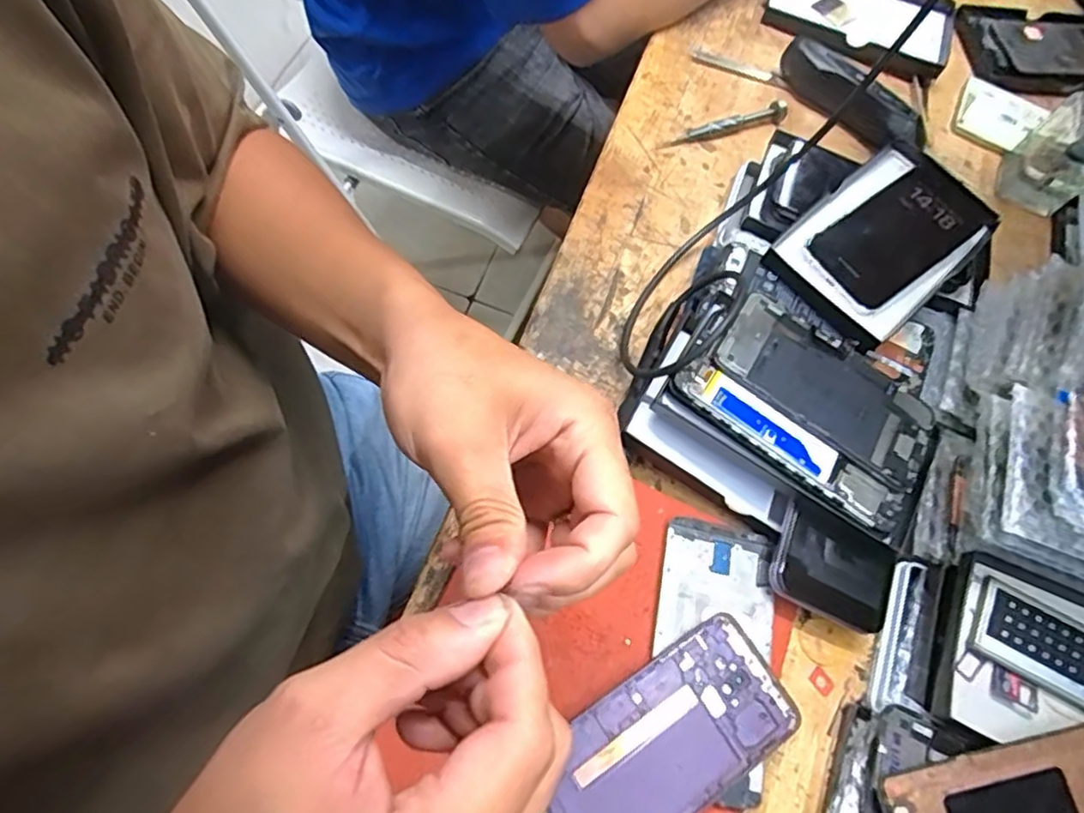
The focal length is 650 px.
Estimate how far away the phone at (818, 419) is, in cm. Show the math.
Opposite edges: (684, 370), (904, 532)
True size across the line of sight ≈ 17.5 cm
Size in pixels = √((904 − 684)² + (532 − 370)²) = 273 px
Depth = focal length × true size ÷ size in pixels = 650 × 17.5 ÷ 273 = 41.7 cm
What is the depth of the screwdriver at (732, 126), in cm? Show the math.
Opposite edges: (661, 147), (787, 106)
True size across the line of sight ≈ 11.5 cm
Size in pixels = √((787 − 661)² + (147 − 106)²) = 133 px
Depth = focal length × true size ÷ size in pixels = 650 × 11.5 ÷ 133 = 56.2 cm
